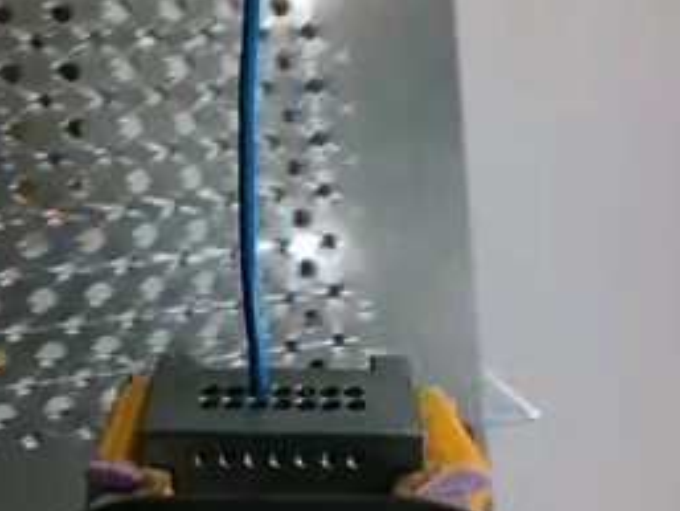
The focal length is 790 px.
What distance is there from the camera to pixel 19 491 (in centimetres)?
27.8

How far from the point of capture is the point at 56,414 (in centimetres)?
28.1

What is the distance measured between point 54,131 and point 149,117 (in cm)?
3.4

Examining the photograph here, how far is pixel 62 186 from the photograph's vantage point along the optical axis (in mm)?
278

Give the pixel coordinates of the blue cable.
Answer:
(250, 152)

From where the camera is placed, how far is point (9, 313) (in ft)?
0.900

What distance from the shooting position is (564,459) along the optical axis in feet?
1.234

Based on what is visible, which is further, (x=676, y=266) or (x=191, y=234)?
(x=676, y=266)

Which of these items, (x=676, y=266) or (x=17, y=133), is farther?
(x=676, y=266)

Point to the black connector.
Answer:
(284,417)

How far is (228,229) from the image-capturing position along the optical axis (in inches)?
11.77

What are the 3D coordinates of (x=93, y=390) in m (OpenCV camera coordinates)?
(-0.091, 0.050, 0.285)

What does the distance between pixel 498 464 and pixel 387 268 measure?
0.112 meters

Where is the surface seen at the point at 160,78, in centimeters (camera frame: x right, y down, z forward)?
(-6.5, -6.4, 28.8)

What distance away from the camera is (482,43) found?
1.125ft

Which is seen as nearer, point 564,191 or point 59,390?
point 59,390

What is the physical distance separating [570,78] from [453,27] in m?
0.065

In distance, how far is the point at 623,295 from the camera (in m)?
0.378

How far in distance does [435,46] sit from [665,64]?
119 mm
